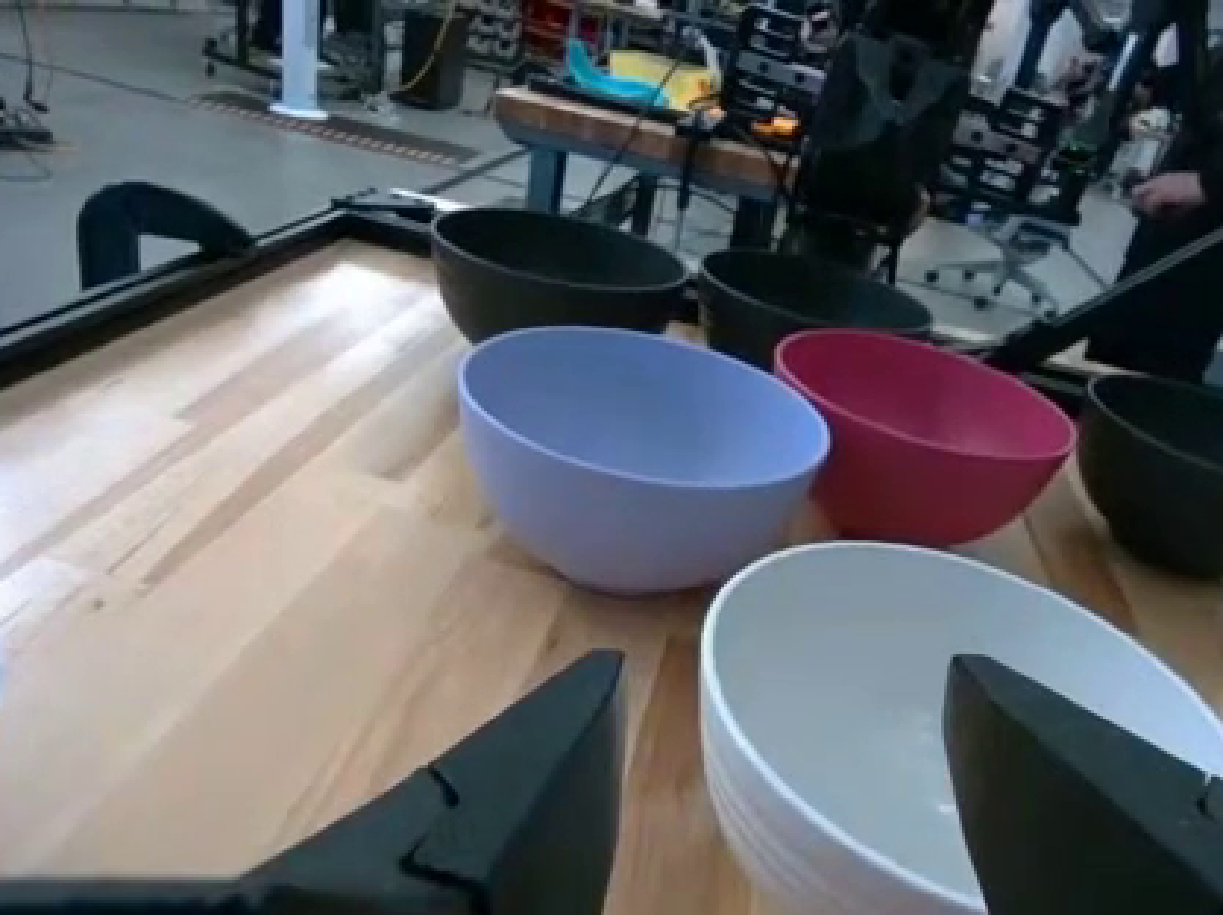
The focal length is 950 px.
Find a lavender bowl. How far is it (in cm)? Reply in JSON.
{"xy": [646, 450], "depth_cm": 45.5}
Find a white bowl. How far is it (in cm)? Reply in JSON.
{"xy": [843, 620], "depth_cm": 32.0}
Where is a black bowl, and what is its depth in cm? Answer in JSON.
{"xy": [555, 291], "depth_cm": 49.9}
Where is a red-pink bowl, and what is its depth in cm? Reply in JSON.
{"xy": [916, 456], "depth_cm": 41.6}
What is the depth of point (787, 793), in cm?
21.0
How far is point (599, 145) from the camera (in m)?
1.678
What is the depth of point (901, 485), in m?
0.429
